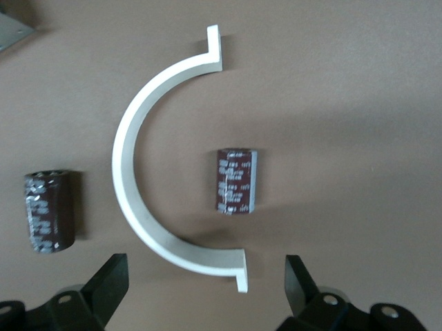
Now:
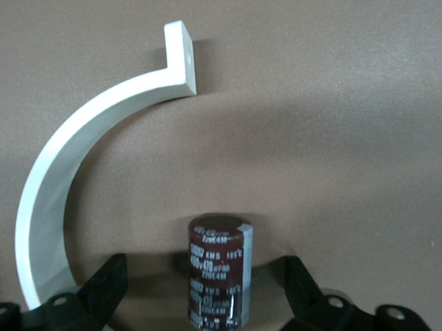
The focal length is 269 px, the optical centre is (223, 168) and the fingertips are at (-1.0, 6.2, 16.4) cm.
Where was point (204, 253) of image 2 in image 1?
[228, 163]
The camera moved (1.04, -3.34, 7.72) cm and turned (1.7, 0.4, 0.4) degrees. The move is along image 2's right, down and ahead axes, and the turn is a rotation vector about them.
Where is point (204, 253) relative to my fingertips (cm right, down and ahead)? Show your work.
In image 1: (228, 163)
Lens distortion: small
Corrected for the turn = (228, 163) rotated by (-1.7, -0.4, -0.4) degrees = (226, 171)
Parallax in y = 171 − 253 = -82 px
Pixels from centre = 171 − 168 = 3 px
Depth = (focal length × move down − pixels from centre × move ahead) ÷ parallax = (269 × (-3.34) − 3 × 7.72) ÷ (-82) = (-898.46 − 23.16) ÷ (-82) = -921.62 ÷ (-82) = 11.2 cm
Right of the camera = (x − centre x) × depth ÷ focal length = (204 − 223) × 11.2 ÷ 269 = -0.8 cm
Down from the camera = (y − centre y) × depth ÷ focal length = (253 − 168) × 11.2 ÷ 269 = 3.5 cm
Offset = (right, down, depth) − fingertips = (-0.8, 3.5, 11.2) − (-1.0, 6.2, 16.4) = (0.2, -2.7, -5.2) cm
Between the fingers? no
